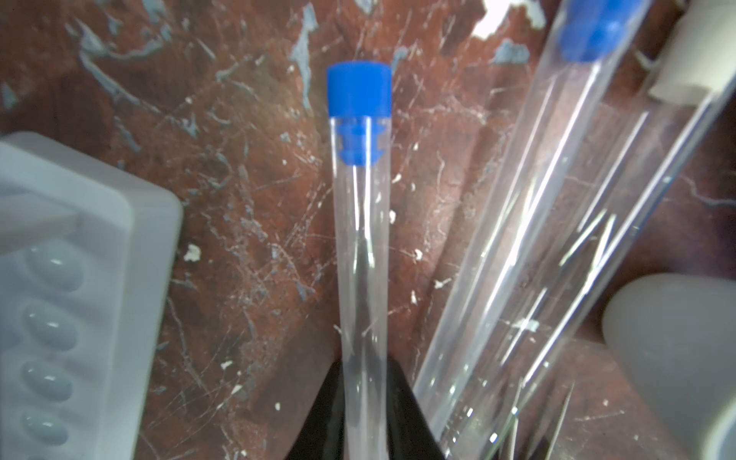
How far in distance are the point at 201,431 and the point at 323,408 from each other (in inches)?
2.98

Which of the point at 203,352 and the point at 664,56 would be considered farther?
the point at 203,352

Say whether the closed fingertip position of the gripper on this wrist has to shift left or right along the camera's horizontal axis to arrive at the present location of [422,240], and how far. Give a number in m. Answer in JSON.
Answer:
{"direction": "right", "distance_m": 0.018}

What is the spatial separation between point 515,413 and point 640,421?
4.9 cm

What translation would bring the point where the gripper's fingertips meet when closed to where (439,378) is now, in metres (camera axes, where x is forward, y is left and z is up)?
(0.002, -0.028, -0.001)

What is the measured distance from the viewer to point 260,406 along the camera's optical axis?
0.10 metres

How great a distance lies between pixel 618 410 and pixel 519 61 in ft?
0.41

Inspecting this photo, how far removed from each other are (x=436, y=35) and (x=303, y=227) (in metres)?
0.06

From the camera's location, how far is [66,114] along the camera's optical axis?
0.07 m

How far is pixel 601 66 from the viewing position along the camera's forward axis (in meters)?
0.06

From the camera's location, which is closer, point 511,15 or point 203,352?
point 511,15

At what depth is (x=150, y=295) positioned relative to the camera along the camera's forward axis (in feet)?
0.27

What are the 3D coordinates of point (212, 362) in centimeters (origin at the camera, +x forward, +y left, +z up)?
(9.7, 5.8, -4.7)

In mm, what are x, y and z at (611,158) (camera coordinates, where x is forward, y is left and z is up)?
(73, -69, 19)

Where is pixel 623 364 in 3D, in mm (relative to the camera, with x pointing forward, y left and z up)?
(77, -77, -38)

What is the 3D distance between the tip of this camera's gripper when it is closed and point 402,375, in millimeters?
17

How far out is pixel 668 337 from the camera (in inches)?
2.52

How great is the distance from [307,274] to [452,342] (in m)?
0.06

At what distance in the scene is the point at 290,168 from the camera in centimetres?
7.5

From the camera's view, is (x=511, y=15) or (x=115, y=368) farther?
(x=115, y=368)

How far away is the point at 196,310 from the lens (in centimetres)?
9.0

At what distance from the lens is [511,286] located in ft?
0.28

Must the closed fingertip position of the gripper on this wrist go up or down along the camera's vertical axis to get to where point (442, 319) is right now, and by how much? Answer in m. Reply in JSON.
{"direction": "up", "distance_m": 0.021}

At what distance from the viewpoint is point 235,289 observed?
8.7 centimetres

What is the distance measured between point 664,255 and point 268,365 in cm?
13.7
